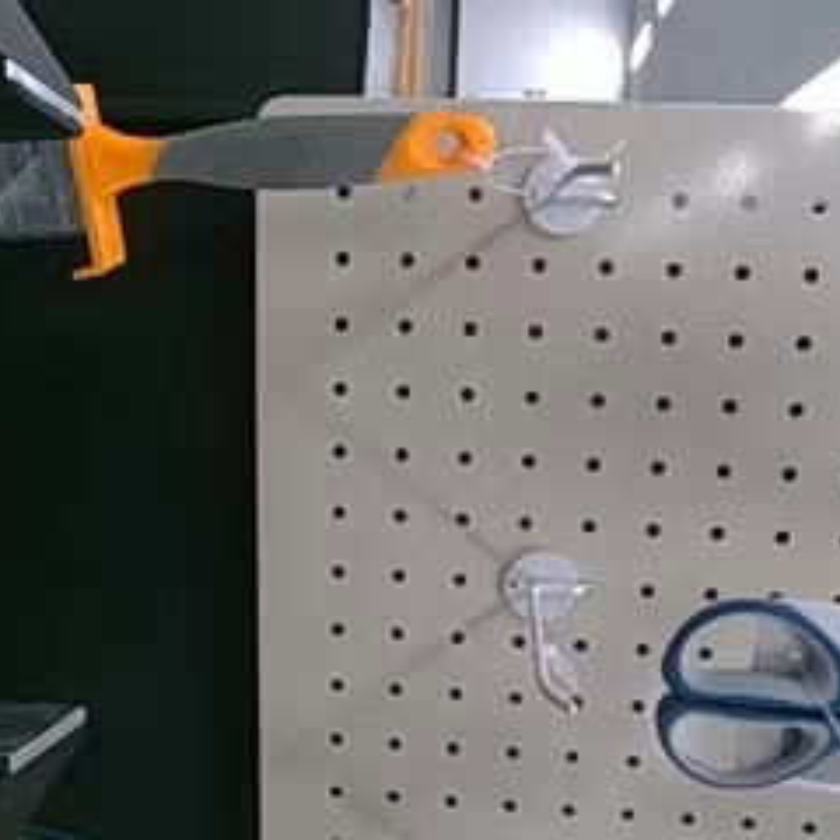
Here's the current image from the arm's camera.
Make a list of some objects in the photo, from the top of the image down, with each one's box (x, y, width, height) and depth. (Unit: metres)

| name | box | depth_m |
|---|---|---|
| white wall hook | [522, 130, 101, 108] | 0.320 |
| white wall hook | [504, 550, 88, 164] | 0.347 |

